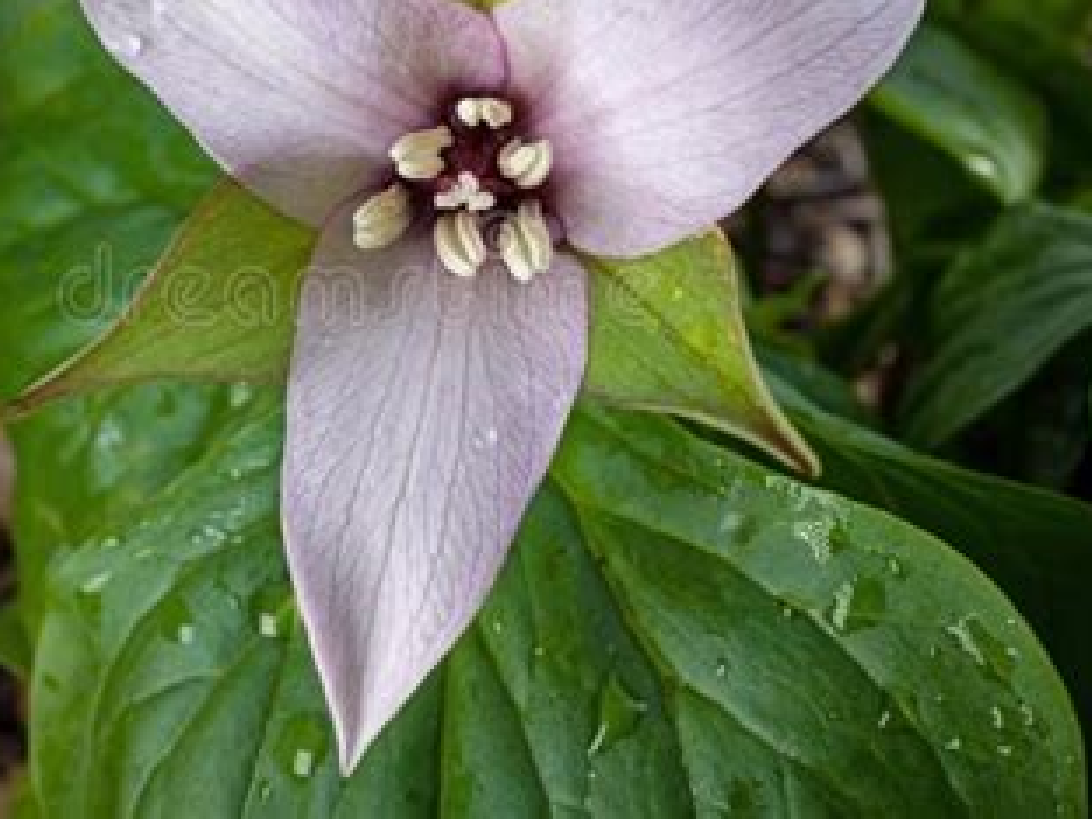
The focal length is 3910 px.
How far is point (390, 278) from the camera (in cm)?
35.5
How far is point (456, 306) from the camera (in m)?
0.35
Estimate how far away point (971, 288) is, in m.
0.43
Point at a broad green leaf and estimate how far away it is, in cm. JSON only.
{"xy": [68, 243], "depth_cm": 41.7}
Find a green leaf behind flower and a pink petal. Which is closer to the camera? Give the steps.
Green leaf behind flower: at (1020, 309), depth: about 42.0 cm
Pink petal: at (411, 453), depth: about 34.2 cm
Depths: 34.2 < 42.0
Closer to the camera: pink petal
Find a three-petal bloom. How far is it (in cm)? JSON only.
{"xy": [463, 190], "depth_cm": 35.1}
